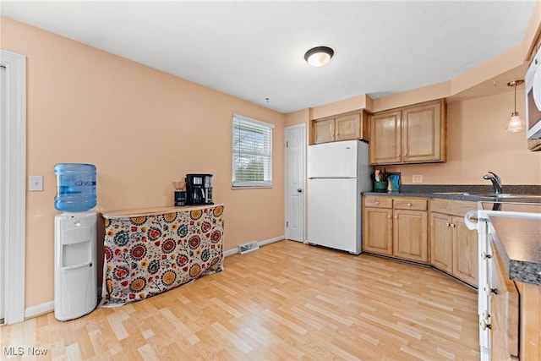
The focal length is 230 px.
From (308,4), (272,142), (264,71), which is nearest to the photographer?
(308,4)

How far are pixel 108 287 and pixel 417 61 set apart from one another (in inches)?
146

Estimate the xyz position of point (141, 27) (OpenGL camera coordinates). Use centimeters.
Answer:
(-106, 126, -189)

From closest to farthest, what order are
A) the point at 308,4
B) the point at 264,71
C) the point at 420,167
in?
1. the point at 308,4
2. the point at 264,71
3. the point at 420,167

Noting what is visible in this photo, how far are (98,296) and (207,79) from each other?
258cm

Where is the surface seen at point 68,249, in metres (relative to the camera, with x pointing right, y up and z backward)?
(-1.63, -0.56, -1.84)

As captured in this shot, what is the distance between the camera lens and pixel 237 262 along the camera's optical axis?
3070 mm

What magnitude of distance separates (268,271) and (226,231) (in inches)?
35.3

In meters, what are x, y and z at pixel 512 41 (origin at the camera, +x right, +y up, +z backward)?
(2.17, 1.24, -2.05)

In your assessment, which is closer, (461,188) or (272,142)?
(461,188)

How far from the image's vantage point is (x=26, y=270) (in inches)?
72.1

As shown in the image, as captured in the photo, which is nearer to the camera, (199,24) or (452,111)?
(199,24)

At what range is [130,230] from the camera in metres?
2.08

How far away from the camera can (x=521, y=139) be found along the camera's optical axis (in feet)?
8.69

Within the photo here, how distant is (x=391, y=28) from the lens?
1.88 metres

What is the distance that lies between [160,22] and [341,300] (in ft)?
9.31

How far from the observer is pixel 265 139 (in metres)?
3.95

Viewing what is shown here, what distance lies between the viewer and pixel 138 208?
2.42m

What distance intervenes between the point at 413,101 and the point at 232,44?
2536 mm

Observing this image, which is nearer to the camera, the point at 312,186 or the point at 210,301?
the point at 210,301

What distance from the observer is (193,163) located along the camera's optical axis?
9.62 ft

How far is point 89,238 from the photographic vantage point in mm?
1913

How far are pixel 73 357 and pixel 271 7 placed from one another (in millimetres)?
2674
